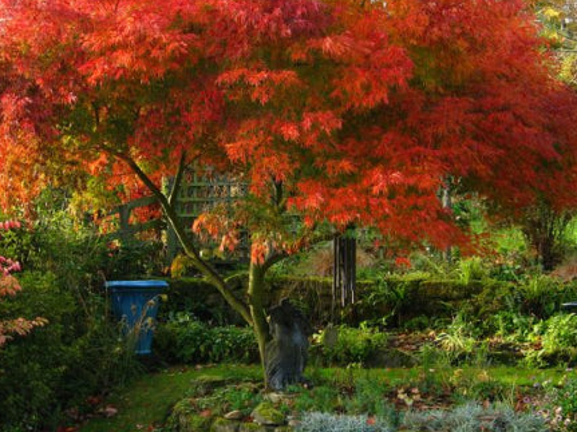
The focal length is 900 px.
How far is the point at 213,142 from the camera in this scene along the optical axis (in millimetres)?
6669

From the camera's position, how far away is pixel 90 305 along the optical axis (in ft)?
29.0

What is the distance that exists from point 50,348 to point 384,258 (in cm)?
565

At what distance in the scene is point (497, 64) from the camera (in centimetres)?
622

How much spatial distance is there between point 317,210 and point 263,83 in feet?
2.99

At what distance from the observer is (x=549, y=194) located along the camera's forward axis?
20.9 feet

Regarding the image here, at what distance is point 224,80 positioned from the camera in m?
5.51

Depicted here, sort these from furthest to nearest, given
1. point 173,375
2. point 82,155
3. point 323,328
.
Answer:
point 323,328
point 173,375
point 82,155

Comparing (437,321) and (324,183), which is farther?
(437,321)

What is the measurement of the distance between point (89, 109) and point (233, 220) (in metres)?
1.31

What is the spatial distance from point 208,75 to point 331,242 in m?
5.93

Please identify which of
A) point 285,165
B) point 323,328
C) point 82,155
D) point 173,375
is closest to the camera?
point 285,165

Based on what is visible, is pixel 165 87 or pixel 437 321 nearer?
pixel 165 87

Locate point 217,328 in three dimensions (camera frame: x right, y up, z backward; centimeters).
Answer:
(-76, -120, -964)

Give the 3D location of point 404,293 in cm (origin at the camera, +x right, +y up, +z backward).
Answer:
(133, -89, -1039)

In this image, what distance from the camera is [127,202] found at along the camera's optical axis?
35.8ft

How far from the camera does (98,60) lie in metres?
5.49

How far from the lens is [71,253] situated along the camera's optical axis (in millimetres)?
8923

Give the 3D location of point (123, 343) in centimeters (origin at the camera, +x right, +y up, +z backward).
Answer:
(-155, -120, -846)

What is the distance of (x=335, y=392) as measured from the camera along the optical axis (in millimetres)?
6695

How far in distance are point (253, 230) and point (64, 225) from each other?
3.68m

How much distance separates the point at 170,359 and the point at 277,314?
2.67m

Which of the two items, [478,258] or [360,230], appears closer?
[360,230]
